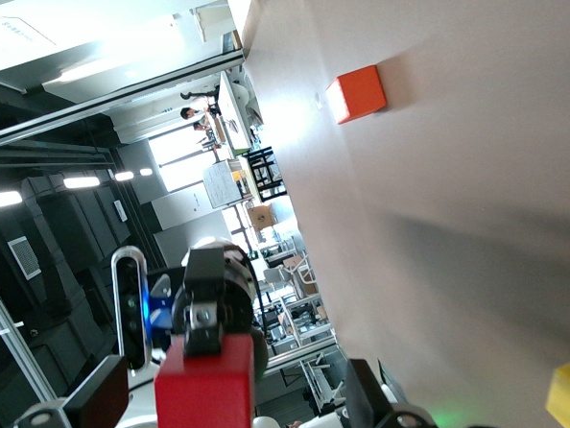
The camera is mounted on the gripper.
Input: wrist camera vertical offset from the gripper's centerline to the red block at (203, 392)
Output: down: 4.4 centimeters
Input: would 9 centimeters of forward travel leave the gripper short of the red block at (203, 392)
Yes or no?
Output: no
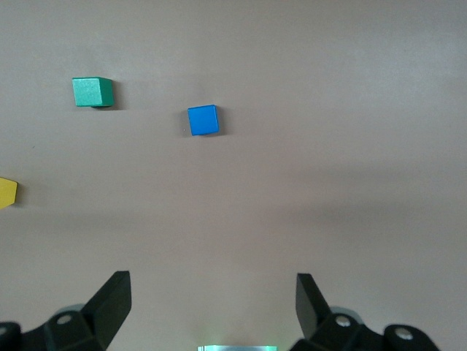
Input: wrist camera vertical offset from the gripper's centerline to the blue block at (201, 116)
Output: up: 12.6 centimeters
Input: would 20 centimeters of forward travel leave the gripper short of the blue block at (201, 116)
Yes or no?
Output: yes
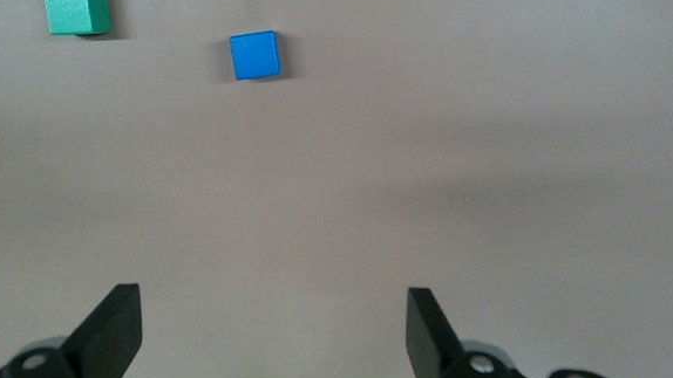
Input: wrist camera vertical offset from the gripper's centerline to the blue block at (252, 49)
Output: up: 11.2 centimeters
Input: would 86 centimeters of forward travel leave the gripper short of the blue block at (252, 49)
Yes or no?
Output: no
